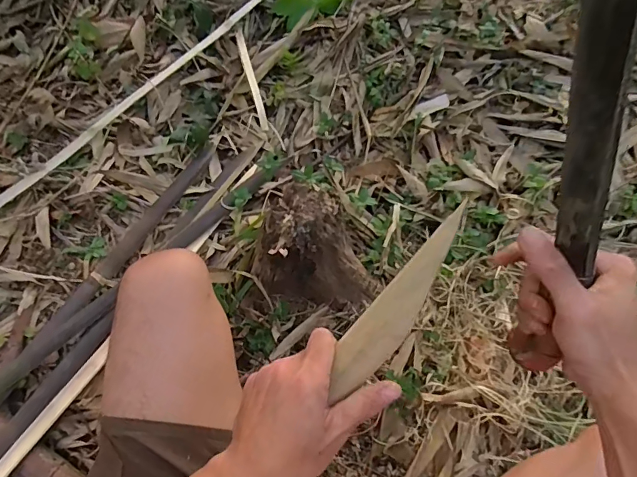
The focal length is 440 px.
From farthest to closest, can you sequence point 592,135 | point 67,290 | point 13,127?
point 13,127
point 67,290
point 592,135

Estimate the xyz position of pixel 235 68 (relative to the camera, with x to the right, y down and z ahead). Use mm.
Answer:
(-215, -441, 1118)

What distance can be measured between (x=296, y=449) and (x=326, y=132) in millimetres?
861

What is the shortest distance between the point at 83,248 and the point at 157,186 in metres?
0.201

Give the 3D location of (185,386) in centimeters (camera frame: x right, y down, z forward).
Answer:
(-13.6, 15.1, 43.4)

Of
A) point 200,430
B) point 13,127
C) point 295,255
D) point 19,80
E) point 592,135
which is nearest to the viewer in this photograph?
point 592,135

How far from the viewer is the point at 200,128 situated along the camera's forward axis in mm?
999

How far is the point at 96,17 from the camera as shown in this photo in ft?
3.754

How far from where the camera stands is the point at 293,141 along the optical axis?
3.462ft

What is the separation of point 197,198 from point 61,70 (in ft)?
1.852

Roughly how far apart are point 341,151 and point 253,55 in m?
0.357

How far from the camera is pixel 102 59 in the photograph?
110.4 centimetres

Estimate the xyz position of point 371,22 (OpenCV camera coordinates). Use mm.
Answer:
(131, -543, 1117)

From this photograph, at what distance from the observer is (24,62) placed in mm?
1112

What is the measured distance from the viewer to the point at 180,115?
1058 mm

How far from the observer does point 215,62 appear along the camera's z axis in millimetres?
1127

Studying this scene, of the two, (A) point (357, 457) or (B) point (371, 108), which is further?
(B) point (371, 108)

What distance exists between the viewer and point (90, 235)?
87.4 cm

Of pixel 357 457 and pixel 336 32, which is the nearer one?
pixel 357 457

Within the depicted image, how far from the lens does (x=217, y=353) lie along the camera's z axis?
1.483ft

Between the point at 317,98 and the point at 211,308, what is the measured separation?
2.526 feet

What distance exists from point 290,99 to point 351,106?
154 millimetres

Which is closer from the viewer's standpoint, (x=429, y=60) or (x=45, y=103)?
(x=45, y=103)
